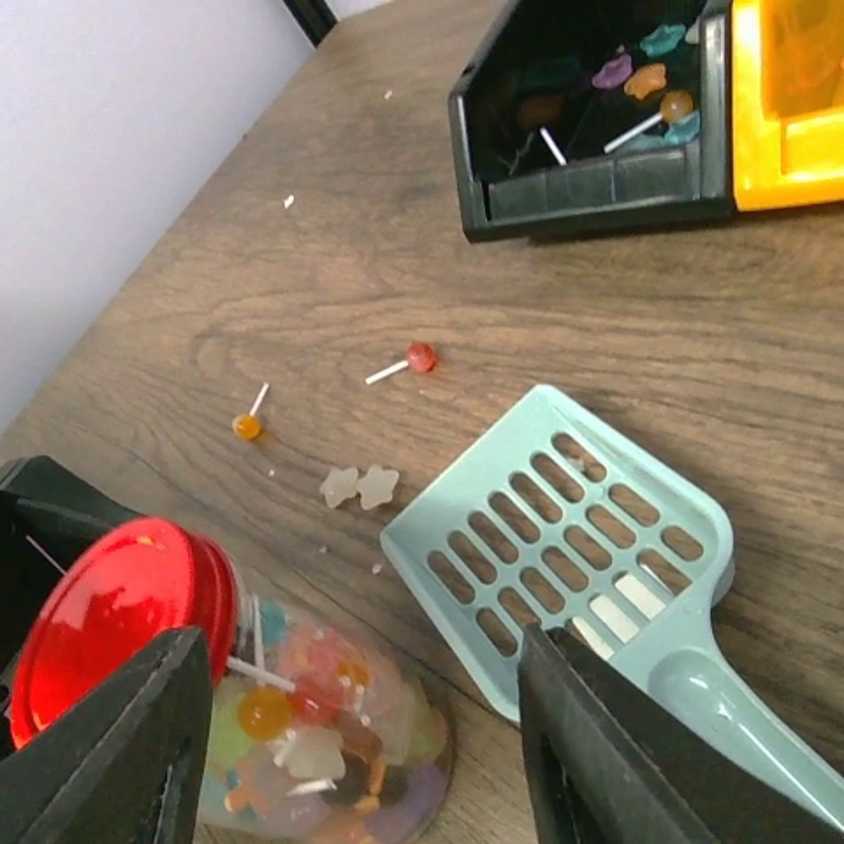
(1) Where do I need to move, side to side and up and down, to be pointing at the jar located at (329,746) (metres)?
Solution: left by 0.008, down by 0.075
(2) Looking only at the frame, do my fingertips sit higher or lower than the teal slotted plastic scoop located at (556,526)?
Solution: Lower.
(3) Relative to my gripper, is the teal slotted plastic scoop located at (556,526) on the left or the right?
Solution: right
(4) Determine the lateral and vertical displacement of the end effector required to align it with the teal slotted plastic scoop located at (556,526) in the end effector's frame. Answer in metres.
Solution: right by 0.070, down by 0.066
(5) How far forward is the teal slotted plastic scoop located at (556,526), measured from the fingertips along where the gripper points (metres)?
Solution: 0.135
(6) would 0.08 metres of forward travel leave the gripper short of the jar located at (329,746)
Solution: No.
